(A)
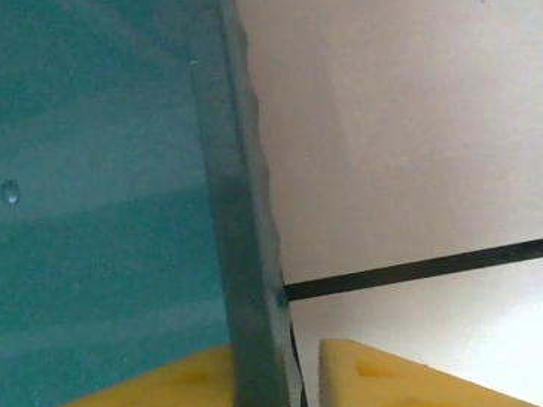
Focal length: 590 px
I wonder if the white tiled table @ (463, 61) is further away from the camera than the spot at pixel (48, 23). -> No
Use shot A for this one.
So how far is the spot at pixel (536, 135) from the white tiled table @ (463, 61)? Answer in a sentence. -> The spot at pixel (536, 135) and the white tiled table @ (463, 61) are 2.3 centimetres apart.
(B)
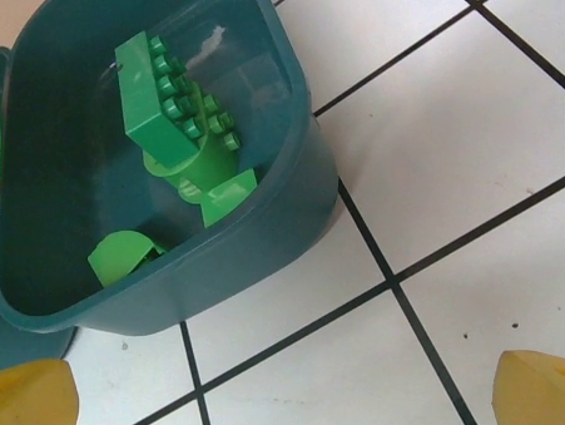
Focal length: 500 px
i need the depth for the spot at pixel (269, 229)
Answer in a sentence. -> Along the camera's viewing axis, the spot at pixel (269, 229) is 18.3 centimetres out.
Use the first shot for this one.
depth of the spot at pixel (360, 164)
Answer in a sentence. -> The spot at pixel (360, 164) appears at a camera distance of 13.8 centimetres.
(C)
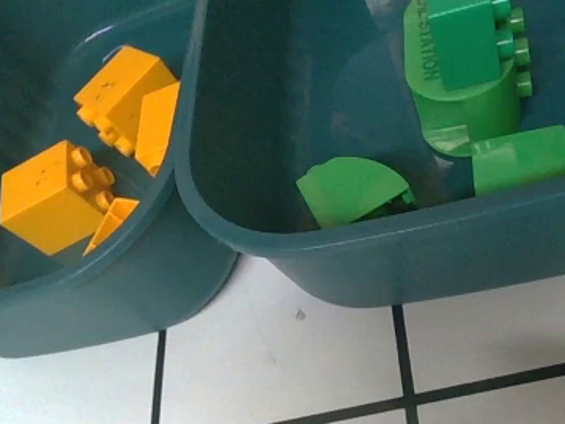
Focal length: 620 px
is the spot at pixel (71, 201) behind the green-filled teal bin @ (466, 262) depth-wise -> Yes
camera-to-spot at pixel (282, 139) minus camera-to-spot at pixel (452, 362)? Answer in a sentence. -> Relative to the spot at pixel (452, 362), the spot at pixel (282, 139) is further back by 7.0 centimetres.
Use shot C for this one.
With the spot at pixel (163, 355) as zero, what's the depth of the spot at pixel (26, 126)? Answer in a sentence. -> The range offset of the spot at pixel (26, 126) beyond the spot at pixel (163, 355) is 11.7 centimetres.
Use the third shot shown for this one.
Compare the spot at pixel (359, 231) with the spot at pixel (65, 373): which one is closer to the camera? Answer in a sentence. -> In the comparison between the spot at pixel (359, 231) and the spot at pixel (65, 373), the closer to the camera is the spot at pixel (359, 231).
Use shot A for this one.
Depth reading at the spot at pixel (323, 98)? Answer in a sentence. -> The depth of the spot at pixel (323, 98) is 14.0 centimetres.
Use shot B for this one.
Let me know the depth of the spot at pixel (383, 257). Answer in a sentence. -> The picture puts the spot at pixel (383, 257) at a depth of 20.7 centimetres.
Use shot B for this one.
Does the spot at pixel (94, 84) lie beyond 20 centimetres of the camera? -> Yes
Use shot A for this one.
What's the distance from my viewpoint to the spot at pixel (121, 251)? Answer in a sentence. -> The spot at pixel (121, 251) is at a depth of 15.4 centimetres.
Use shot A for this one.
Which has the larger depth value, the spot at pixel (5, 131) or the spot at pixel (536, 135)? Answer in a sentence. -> Of the spot at pixel (5, 131) and the spot at pixel (536, 135), the more remote from the camera is the spot at pixel (5, 131).
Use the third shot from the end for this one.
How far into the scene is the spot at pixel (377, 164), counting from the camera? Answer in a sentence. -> The scene depth at the spot at pixel (377, 164) is 13.7 centimetres.
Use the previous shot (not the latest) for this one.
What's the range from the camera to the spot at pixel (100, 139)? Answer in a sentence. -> The scene depth at the spot at pixel (100, 139) is 32.8 centimetres.
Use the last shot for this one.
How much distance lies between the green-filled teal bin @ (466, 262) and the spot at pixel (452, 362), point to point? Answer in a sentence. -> A straight line from the green-filled teal bin @ (466, 262) to the spot at pixel (452, 362) would be 4.1 centimetres long.
